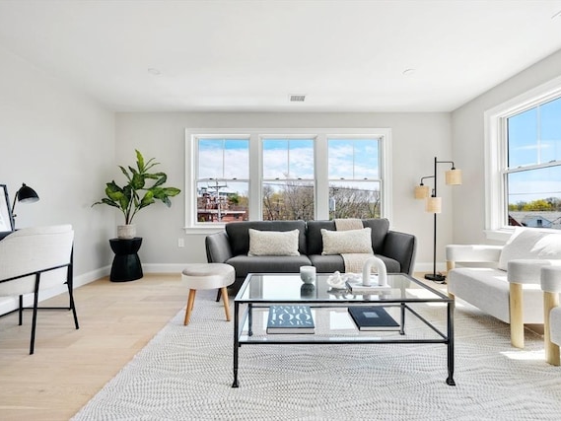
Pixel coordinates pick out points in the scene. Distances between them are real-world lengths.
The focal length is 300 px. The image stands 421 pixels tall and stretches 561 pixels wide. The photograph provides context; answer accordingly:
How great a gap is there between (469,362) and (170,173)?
419 cm

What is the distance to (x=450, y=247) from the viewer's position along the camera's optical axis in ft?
9.09

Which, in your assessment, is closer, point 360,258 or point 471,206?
point 360,258

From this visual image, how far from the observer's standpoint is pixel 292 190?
4555mm

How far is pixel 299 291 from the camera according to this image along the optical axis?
6.17 feet

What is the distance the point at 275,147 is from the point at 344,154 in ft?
3.52

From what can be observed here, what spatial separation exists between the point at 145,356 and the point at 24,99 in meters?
2.84

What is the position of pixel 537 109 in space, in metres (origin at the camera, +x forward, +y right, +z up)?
(3.03, 2.72, 1.06)

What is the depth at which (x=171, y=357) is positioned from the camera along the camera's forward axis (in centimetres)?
193

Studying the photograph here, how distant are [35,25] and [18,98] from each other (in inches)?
35.2

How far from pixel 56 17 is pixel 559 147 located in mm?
4484

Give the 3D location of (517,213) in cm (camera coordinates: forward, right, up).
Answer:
(336, 277, -3)

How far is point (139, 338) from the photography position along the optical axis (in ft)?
7.37

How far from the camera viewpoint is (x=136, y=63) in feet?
9.90

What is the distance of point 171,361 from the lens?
1.88 metres

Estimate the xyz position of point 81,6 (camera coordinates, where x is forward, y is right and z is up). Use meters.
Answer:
(2.17, -1.42, 1.46)

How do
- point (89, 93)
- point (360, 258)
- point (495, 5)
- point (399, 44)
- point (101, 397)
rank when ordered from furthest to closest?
point (89, 93), point (360, 258), point (399, 44), point (495, 5), point (101, 397)

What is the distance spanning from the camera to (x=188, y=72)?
10.5ft

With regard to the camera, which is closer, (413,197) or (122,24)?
(122,24)

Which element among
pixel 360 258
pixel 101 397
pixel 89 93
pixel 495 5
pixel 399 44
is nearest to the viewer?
pixel 101 397

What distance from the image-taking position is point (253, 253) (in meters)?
3.39

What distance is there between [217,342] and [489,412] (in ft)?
5.32
